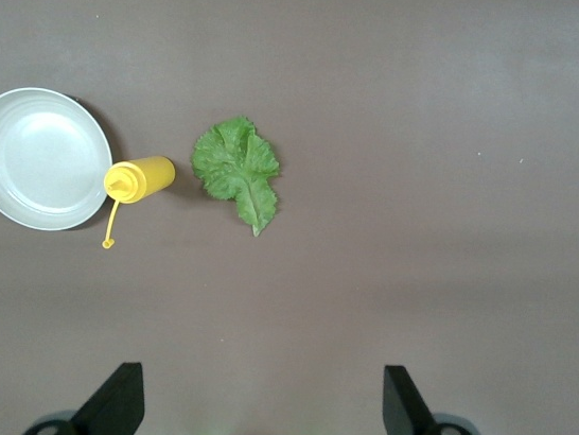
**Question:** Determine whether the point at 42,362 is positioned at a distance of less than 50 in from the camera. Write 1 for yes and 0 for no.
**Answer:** 1

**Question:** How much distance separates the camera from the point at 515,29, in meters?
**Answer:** 0.564 m.

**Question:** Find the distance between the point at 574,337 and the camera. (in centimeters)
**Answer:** 65.7 cm.

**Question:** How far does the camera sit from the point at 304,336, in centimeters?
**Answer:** 65.7 cm.

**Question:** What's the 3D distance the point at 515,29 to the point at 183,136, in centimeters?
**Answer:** 48.8 cm.

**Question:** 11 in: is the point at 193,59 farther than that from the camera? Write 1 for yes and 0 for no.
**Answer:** 1

